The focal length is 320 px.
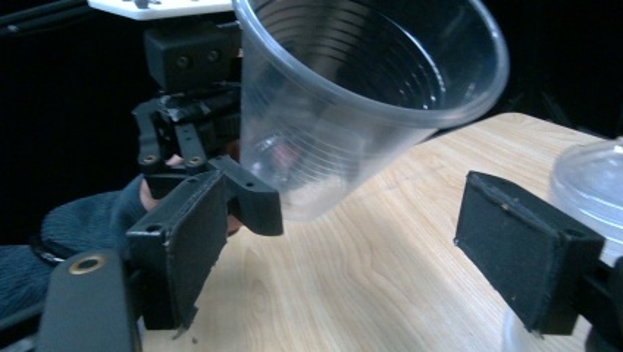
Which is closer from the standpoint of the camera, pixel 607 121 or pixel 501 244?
pixel 501 244

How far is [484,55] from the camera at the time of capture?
86 mm

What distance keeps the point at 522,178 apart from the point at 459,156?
9.2 cm

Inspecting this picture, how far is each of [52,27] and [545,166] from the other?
1142 mm

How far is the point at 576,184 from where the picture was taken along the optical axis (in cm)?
10.2

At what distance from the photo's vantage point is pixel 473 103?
0.243ft

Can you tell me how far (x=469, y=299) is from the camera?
272 mm

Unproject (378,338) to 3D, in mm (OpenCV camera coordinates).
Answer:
(56, 135, 263)

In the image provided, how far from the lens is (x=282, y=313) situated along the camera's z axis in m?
0.307

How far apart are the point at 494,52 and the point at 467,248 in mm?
55

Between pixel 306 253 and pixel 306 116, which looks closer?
pixel 306 116

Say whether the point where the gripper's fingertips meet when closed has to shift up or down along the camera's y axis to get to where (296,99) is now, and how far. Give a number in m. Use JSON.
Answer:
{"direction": "up", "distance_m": 0.024}

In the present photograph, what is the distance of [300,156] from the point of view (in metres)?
0.093

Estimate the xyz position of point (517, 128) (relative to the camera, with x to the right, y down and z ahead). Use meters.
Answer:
(0.318, -0.073, 0.487)

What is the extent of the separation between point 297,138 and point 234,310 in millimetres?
289

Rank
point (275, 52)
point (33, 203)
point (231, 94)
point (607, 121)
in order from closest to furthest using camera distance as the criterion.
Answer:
point (275, 52) < point (231, 94) < point (33, 203) < point (607, 121)

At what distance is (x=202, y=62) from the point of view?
0.193 metres

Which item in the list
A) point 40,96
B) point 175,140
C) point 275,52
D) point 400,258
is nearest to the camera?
point 275,52

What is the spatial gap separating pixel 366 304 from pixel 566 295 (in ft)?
0.809

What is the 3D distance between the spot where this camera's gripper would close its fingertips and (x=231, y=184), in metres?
0.045

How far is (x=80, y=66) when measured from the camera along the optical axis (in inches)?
35.21

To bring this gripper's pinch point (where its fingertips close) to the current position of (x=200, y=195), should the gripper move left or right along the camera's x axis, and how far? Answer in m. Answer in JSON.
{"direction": "left", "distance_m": 0.032}

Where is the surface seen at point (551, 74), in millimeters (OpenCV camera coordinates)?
(897, -379, 1180)

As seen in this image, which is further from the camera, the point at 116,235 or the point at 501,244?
the point at 116,235

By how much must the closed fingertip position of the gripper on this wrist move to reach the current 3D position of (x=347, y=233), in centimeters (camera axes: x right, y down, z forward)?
(3.5, 6.3, 26.8)

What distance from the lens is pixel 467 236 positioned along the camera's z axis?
9.4cm

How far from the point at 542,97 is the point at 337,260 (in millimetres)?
1304
